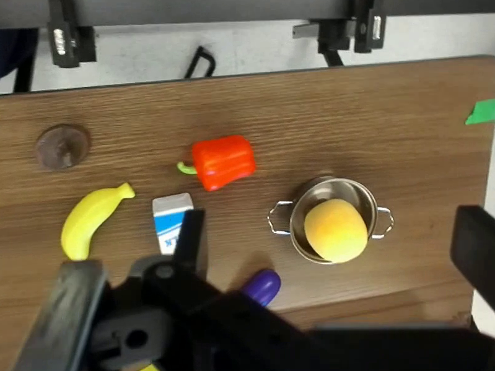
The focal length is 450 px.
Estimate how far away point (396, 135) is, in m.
0.501
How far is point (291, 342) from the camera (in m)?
0.083
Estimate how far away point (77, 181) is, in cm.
45.3
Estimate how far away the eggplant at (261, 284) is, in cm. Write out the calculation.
Real size ~ 3.7 cm
Opposite edges: (251, 276), (276, 296)
Size in the image = sqrt((276 - 251)**2 + (296 - 276)**2) = 32 px
Depth = focal length * real size / size in the image = 450 * 3.7 / 32 = 52.0 cm
